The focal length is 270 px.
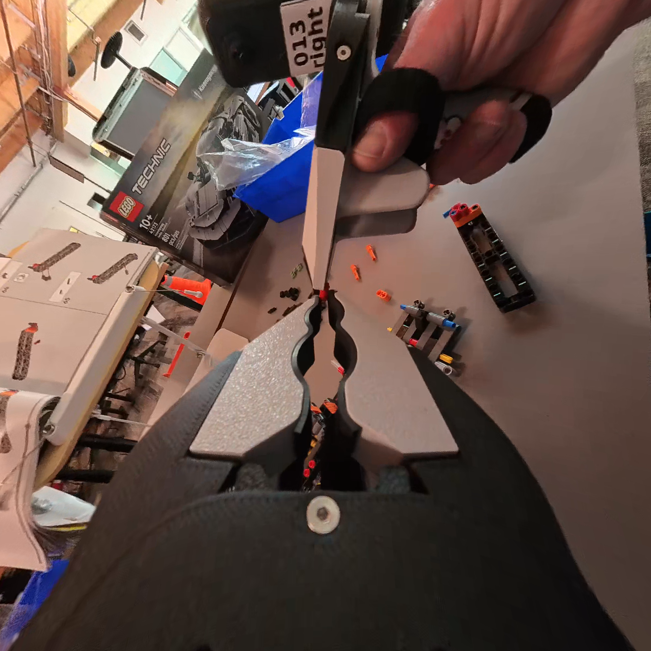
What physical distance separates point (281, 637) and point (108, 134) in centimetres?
94.3

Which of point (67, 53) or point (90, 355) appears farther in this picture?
point (67, 53)

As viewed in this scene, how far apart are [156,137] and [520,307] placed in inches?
25.32

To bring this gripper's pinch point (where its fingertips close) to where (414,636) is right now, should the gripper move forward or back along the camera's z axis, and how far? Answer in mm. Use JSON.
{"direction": "back", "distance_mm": 115}

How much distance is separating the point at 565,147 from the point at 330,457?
0.32m

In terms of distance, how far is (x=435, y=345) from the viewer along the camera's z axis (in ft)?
0.71

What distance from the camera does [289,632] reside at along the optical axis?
37 millimetres

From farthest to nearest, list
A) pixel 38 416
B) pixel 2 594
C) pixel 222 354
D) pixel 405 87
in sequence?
pixel 2 594 → pixel 222 354 → pixel 38 416 → pixel 405 87

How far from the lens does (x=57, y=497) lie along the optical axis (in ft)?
1.31

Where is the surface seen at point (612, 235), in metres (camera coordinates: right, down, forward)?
(0.187, -0.059, 0.178)

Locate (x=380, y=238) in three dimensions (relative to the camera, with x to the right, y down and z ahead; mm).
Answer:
(68, -107, 338)

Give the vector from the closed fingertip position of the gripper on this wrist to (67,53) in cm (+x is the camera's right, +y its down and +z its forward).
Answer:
(-404.3, -424.6, 413.1)

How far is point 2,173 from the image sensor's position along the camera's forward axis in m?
4.99

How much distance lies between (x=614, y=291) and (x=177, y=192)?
2.114 ft

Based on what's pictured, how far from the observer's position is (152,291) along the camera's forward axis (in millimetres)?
407

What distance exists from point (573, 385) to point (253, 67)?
0.916 ft

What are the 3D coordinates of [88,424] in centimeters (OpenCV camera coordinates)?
(-326.3, 136.2, 376.3)

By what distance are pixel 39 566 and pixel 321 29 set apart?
0.59 metres

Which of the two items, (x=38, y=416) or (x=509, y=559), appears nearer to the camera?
(x=509, y=559)

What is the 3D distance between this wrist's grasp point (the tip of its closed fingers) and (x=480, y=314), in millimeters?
137

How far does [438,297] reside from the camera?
0.811 feet

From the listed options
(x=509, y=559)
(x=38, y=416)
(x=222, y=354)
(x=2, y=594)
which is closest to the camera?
(x=509, y=559)

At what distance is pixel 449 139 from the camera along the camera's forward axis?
0.480 ft

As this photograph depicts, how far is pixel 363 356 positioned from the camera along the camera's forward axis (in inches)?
3.62

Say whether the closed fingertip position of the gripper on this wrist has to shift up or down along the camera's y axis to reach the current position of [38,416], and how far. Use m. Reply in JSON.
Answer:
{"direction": "down", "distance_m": 0.115}

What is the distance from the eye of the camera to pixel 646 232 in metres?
0.53

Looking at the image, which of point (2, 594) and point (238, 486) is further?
point (2, 594)
